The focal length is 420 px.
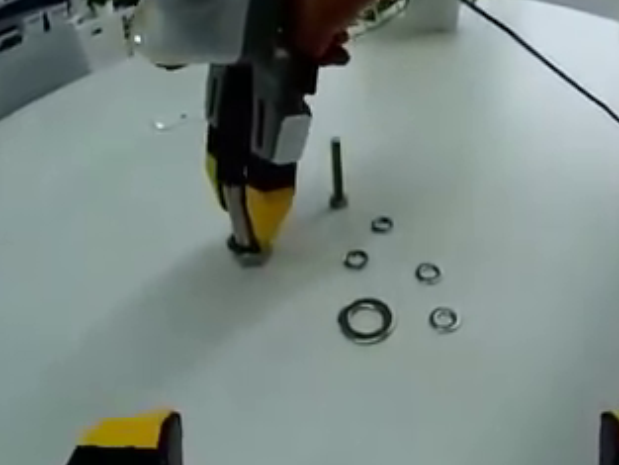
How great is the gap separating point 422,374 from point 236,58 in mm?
198

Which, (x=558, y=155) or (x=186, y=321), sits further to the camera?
(x=558, y=155)

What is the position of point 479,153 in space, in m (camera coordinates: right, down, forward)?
(0.180, -0.086, 0.415)

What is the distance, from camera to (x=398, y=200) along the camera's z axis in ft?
1.169

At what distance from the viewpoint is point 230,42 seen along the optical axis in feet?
0.621

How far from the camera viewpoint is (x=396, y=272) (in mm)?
289

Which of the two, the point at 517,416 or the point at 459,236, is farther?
the point at 459,236

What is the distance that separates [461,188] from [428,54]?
1.644ft

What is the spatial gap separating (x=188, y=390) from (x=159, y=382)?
0.84 inches

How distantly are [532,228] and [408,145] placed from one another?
0.175m

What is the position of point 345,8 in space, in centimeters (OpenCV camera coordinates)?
(1.5, -12.0, 20.1)

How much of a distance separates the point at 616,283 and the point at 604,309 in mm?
33

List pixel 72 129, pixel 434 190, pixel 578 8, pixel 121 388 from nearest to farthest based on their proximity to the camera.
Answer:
pixel 121 388 < pixel 434 190 < pixel 72 129 < pixel 578 8

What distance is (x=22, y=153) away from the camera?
55.5cm

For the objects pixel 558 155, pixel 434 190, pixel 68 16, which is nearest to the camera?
pixel 434 190

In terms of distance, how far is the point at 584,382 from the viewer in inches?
7.75

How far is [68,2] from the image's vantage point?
2.701m

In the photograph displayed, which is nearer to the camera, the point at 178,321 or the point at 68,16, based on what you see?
the point at 178,321

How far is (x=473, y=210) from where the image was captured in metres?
0.336

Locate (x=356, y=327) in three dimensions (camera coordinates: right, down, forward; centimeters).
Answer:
(2.9, 5.9, 25.4)

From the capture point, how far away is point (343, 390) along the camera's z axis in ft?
0.718

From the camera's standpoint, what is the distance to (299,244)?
0.321 m

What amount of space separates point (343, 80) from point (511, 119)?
270 millimetres
